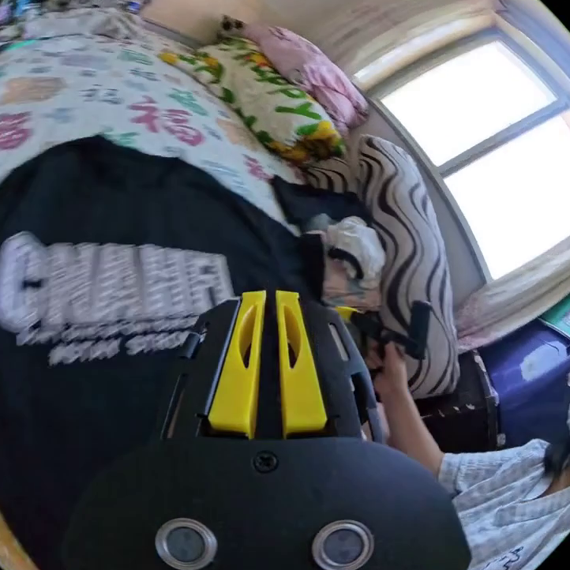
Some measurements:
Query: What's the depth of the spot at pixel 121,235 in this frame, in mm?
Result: 285 mm
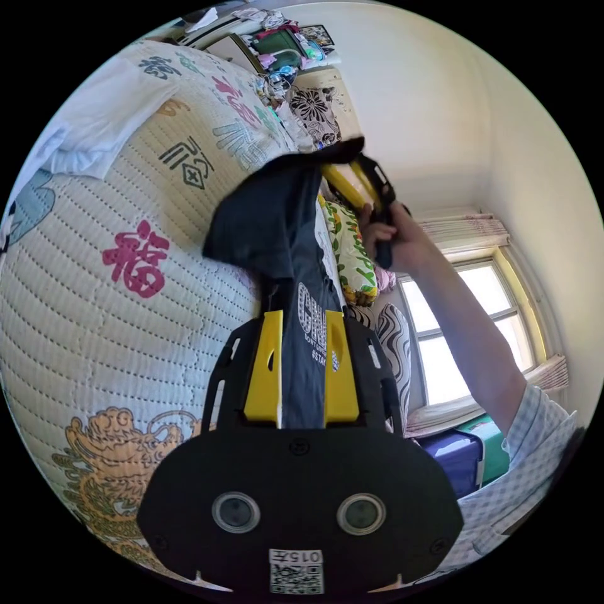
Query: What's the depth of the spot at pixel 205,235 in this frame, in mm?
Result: 158 mm
